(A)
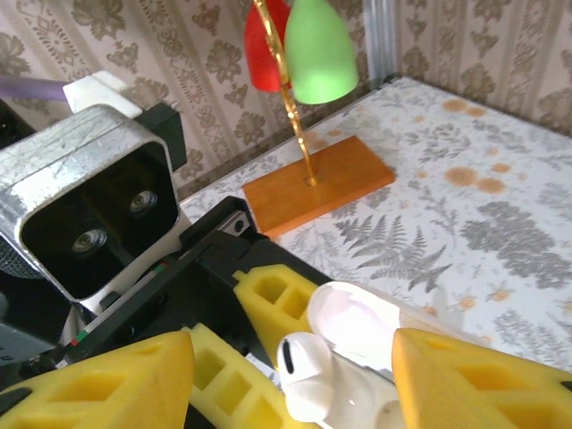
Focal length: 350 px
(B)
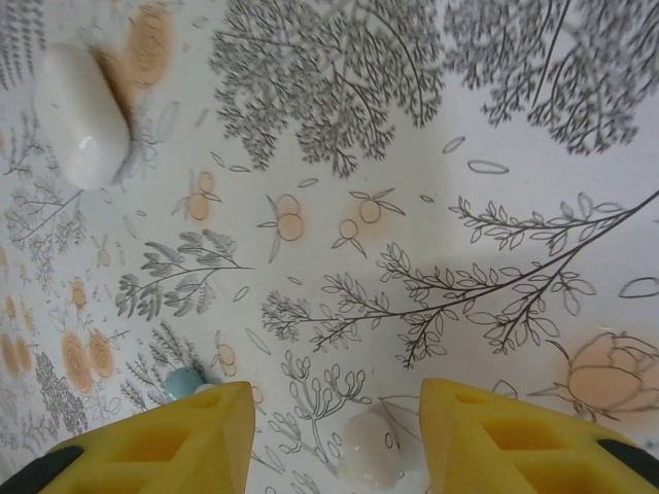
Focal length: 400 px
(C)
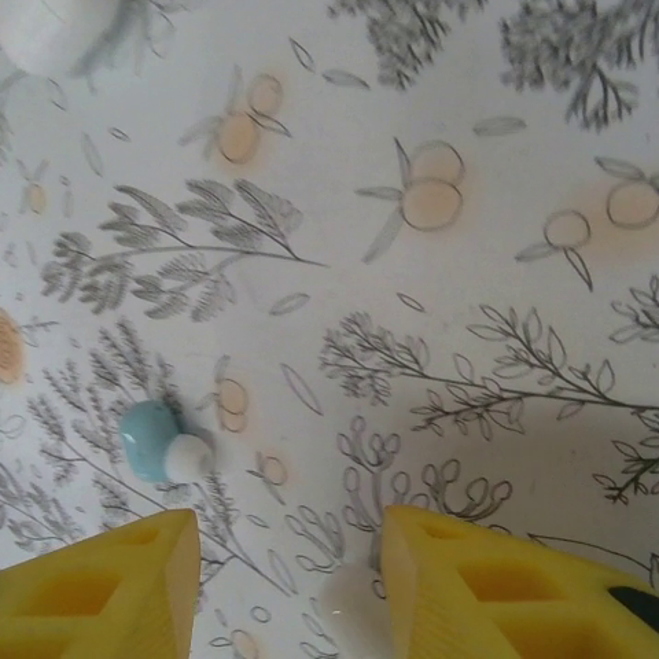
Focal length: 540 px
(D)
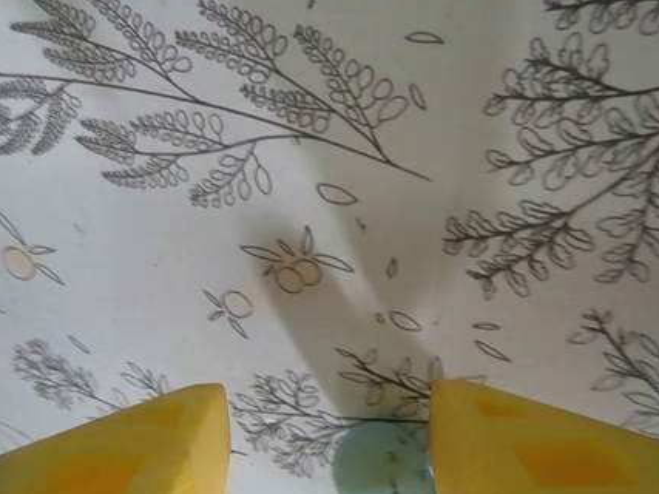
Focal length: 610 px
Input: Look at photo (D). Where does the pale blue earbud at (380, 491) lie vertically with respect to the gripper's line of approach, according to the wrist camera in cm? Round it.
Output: down: 2 cm
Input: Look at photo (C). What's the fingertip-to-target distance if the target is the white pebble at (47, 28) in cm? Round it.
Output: 13 cm
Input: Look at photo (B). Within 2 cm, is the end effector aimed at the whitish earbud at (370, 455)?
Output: no
